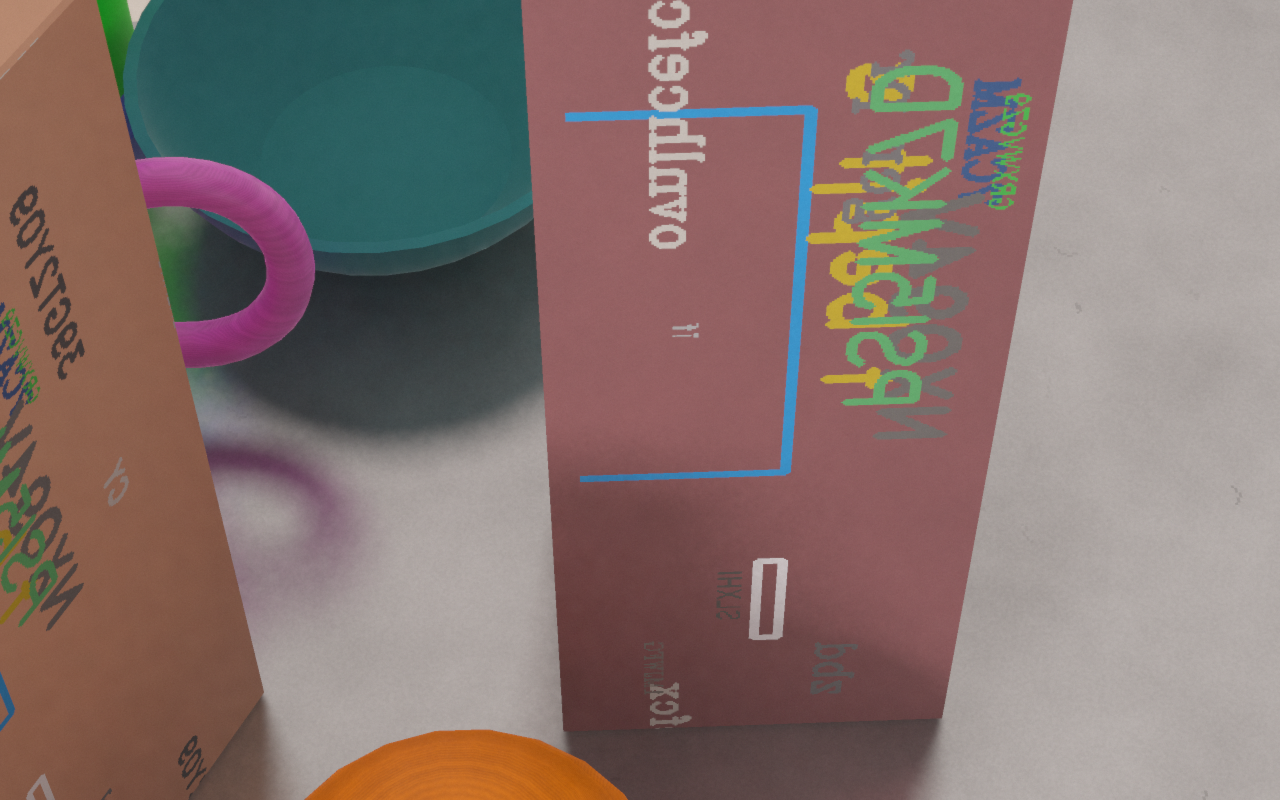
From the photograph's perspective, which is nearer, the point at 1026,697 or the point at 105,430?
the point at 105,430

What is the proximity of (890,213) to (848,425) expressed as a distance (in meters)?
0.055

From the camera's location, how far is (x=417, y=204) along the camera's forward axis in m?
0.600

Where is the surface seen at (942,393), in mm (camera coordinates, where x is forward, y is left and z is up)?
(432, -51, 1)

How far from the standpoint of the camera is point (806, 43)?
364mm

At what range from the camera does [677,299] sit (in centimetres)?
40.9

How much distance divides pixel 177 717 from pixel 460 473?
9.5cm

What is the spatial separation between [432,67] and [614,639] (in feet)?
0.618

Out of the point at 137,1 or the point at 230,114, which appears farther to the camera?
the point at 137,1

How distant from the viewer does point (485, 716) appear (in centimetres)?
52.4

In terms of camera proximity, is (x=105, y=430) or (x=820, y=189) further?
(x=105, y=430)

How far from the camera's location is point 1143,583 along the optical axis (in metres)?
0.542

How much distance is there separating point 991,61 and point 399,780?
0.162 m

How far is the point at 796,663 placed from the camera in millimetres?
502

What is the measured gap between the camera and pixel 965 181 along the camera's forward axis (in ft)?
1.276

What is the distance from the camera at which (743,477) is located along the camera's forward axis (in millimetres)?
450

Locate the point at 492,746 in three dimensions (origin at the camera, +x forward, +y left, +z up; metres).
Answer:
(0.447, 0.026, -0.060)

